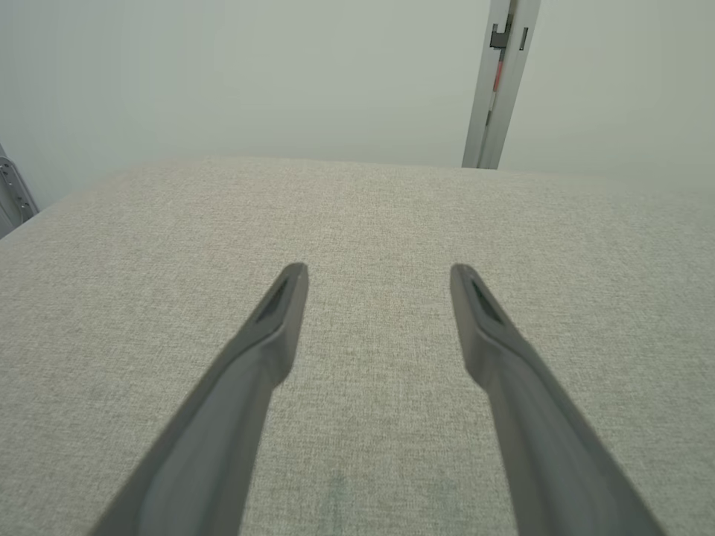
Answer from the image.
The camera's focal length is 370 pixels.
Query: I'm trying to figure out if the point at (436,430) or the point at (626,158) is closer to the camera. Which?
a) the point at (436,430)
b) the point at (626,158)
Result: a)
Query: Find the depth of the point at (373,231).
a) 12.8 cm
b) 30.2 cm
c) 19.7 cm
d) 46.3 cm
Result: b)
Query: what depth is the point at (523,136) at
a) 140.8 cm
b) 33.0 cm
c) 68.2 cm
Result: c)
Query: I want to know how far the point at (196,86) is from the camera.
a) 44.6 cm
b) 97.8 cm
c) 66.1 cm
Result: c)
